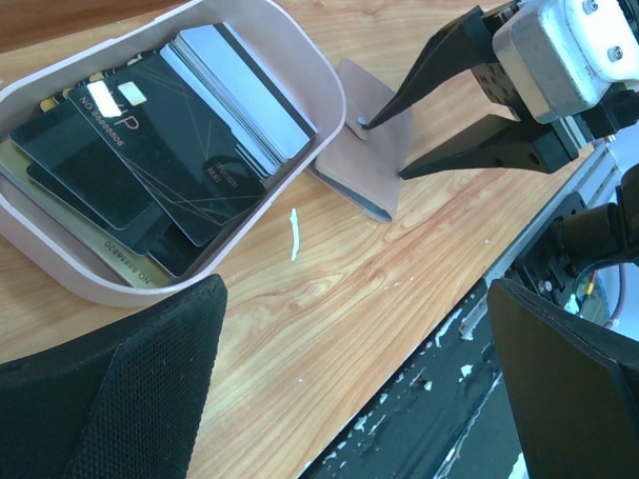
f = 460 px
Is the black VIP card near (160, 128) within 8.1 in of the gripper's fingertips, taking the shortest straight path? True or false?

true

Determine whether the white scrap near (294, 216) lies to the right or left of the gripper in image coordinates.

left

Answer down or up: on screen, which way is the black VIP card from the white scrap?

up

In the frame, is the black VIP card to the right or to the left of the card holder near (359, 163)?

left

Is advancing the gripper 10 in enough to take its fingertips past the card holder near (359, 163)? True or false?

true

